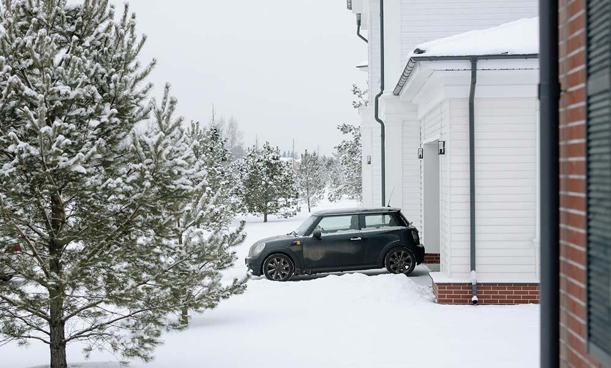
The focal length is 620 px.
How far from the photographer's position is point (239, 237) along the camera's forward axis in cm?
704

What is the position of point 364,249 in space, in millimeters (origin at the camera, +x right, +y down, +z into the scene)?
(1230, 1370, 12898)

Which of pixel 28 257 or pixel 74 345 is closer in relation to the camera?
pixel 28 257

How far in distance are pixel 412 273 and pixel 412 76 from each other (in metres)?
4.65

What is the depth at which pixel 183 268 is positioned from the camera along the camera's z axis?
21.6 feet

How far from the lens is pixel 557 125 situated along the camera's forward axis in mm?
3223

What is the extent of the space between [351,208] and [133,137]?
8480 millimetres

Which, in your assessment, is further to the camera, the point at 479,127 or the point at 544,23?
the point at 479,127

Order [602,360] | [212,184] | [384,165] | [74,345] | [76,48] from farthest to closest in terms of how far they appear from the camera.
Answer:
[212,184]
[384,165]
[74,345]
[76,48]
[602,360]

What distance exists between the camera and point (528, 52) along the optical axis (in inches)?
358

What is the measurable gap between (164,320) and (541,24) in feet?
16.0

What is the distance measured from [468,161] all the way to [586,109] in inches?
281

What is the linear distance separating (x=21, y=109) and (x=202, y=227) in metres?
20.6

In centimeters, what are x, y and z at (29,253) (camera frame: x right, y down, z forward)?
(-298, 75, 668)

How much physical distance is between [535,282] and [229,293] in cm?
518

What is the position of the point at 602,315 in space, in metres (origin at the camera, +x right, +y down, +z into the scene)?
(1.25, 0.56, 2.62)

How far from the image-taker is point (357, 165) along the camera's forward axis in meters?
45.5

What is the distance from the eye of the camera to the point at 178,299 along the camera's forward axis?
6406 mm

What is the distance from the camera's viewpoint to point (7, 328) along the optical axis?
6.11 meters

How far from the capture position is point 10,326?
6.15 m

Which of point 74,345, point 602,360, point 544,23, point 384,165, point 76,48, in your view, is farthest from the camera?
point 384,165

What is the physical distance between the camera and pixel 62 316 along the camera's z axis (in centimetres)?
654
